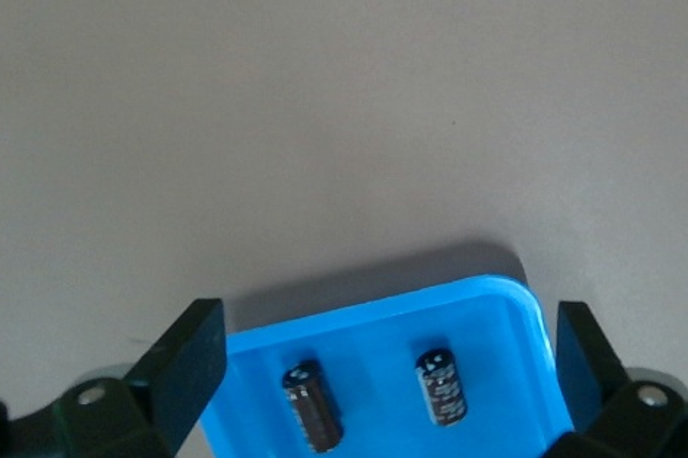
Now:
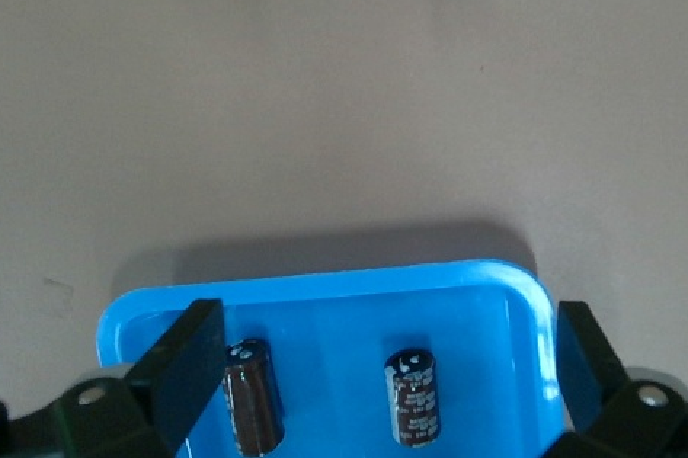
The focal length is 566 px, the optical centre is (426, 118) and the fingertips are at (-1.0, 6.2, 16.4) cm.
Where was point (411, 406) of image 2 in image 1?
[440, 395]
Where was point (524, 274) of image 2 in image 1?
[516, 283]
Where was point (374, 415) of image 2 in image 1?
[414, 407]
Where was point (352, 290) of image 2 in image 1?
[379, 315]
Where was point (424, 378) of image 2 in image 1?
[447, 373]
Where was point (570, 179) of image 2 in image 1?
[542, 200]
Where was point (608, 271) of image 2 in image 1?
[585, 270]
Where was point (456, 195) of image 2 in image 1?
[451, 221]
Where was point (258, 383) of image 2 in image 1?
[317, 396]
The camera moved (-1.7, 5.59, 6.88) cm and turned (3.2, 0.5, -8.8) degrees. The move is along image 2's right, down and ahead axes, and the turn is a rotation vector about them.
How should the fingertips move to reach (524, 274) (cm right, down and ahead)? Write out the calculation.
Same point in image 1: (516, 283)
Lens distortion: small
Without the rotation = (516, 283) rotated by (-3.2, -0.5, 8.8) degrees = (483, 329)
Shift in y = 329 - 274 = 55 px
Pixels from centre = 329 - 118 = 211 px
Depth = (focal length * move down - pixels from centre * move ahead) / shift = (566 * 5.59 - 211 * 6.88) / 55 = (3163.94 - 1451.68) / 55 = 1712.26 / 55 = 31.1 cm
Right of the camera = (x - centre x) * depth / focal length = (524 - 426) * 31.1 / 566 = 5.4 cm
Down from the camera = (y - centre y) * depth / focal length = (274 - 118) * 31.1 / 566 = 8.6 cm
From the fingertips = (right, down, depth) - fingertips = (5.4, 8.6, 31.1) - (-1.0, 6.2, 16.4) = (6.4, 2.4, 14.7) cm
Would closing now pinch that exact spot? no
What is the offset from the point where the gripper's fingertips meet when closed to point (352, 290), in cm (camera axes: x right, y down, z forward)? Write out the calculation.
Same point in image 1: (379, 315)
Lens distortion: small
Without the rotation = (379, 315) rotated by (-3.2, -0.5, 8.8) degrees = (340, 341)
Shift in y = 341 - 290 = 51 px
Pixels from centre = 341 - 118 = 223 px
Depth = (focal length * move down - pixels from centre * move ahead) / shift = (566 * 5.59 - 223 * 6.88) / 51 = (3163.94 - 1534.24) / 51 = 1629.7 / 51 = 32.0 cm
Right of the camera = (x - centre x) * depth / focal length = (352 - 426) * 32.0 / 566 = -4.2 cm
Down from the camera = (y - centre y) * depth / focal length = (290 - 118) * 32.0 / 566 = 9.7 cm
From the fingertips = (right, down, depth) - fingertips = (-4.2, 9.7, 32.0) - (-1.0, 6.2, 16.4) = (-3.2, 3.5, 15.6) cm
Would closing now pinch that exact spot? no
